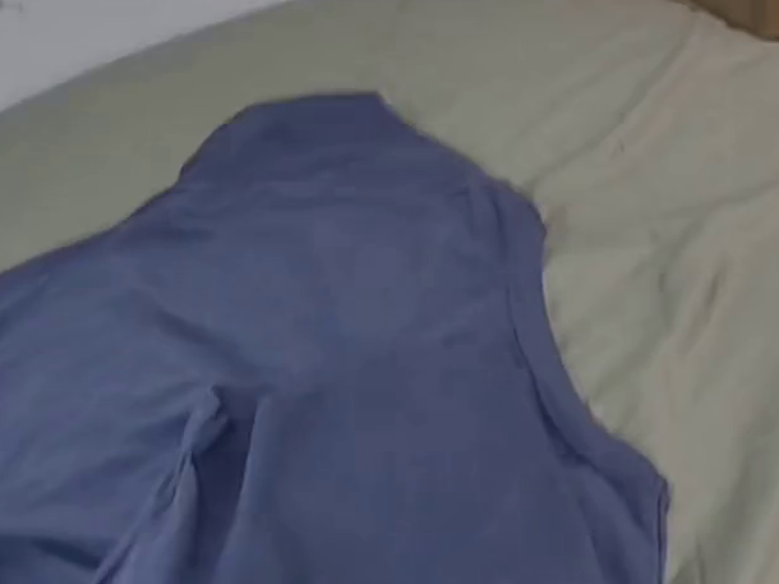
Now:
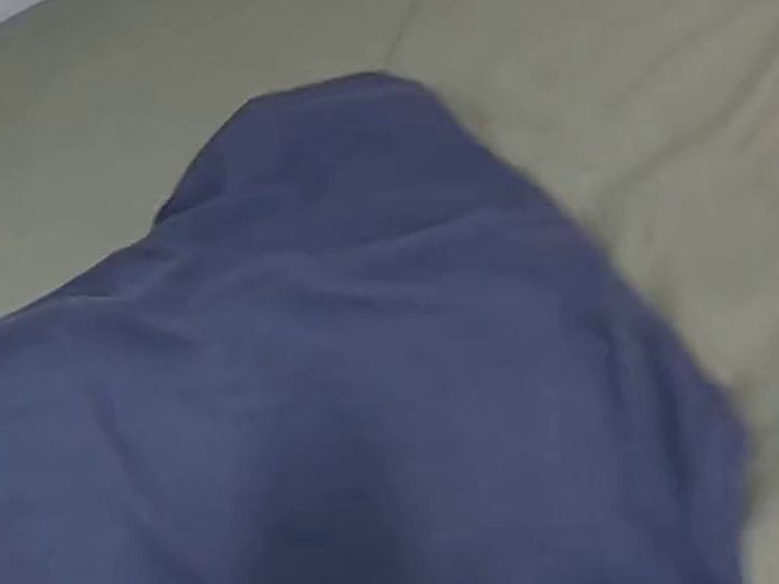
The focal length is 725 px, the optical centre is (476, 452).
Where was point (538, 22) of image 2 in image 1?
[460, 85]
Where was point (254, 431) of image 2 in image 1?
[237, 368]
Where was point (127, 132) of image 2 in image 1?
[124, 188]
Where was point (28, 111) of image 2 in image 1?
[34, 180]
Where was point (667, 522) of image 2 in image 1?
[545, 392]
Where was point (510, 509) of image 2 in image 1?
[428, 394]
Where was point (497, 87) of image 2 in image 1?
[425, 134]
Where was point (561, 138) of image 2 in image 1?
[473, 165]
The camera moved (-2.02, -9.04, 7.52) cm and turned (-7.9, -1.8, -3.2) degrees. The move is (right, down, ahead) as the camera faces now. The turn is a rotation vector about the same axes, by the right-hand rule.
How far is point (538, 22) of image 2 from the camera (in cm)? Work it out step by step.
Match in image 1: (460, 85)
Lens distortion: too large to triangulate
Estimated depth: about 44.8 cm
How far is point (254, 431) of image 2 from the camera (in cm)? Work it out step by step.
Match in image 1: (237, 368)
Lens distortion: too large to triangulate
Estimated depth: about 27.7 cm
